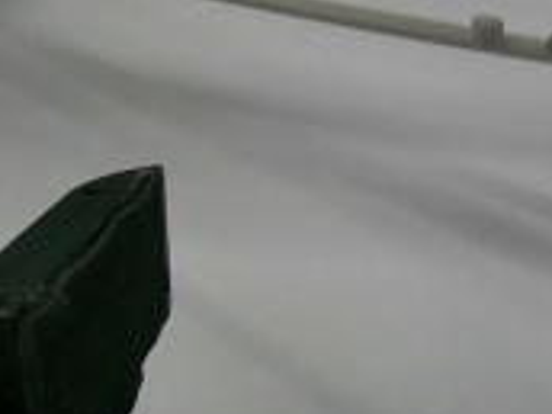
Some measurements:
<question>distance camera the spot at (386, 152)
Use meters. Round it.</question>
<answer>About 0.29 m from the camera.</answer>
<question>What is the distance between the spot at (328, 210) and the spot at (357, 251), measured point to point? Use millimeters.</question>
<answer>24 mm or so.</answer>
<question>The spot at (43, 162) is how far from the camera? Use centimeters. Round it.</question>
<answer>About 31 cm from the camera.</answer>
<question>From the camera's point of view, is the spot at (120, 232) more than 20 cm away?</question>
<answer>nope</answer>
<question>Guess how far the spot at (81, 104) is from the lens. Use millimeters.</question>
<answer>342 mm from the camera.</answer>
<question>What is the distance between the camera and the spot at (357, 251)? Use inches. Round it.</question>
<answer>10 in or so.</answer>
